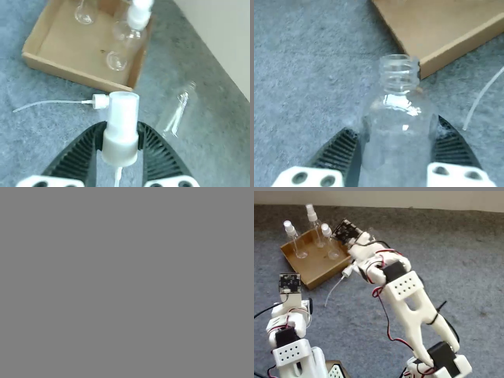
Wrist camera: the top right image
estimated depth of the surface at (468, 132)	168 mm.
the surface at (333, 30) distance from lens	252 mm.
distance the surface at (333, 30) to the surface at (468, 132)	213 mm.
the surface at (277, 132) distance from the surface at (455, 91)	221 mm.
